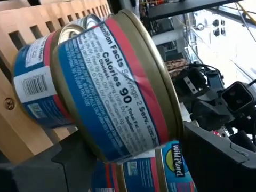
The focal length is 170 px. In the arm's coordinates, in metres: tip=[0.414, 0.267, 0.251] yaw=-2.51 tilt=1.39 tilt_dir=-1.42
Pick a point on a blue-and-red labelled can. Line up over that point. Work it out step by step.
Blue-and-red labelled can: at (111, 91)
Spot straight below the gripper: (36, 148)
Error right in the image ≈ -0.040 m, ignoring height (the point only appears right of the landing spot because of the viewpoint)
Error up in the image ≈ -0.004 m
Image right, in the arm's axes = (cos(yaw), sin(yaw)) = (cos(-2.51), sin(-2.51)) = (-0.807, -0.590)
Image up, in the arm's axes = (-sin(yaw), cos(yaw)) = (0.590, -0.807)
Move = error right × image right + error up × image up = -0.040 × (-0.807, -0.590) + (-0.004) × (0.590, -0.807) = (0.030, 0.027) m
New position = tip + move = (0.414, 0.267) + (0.030, 0.027) = (0.444, 0.294) m
Length of the move = √(0.030² + 0.027²) = 0.040 m
Lined up to begin with (within 0.02 m)? 0.040 ≥ 0.02, so no
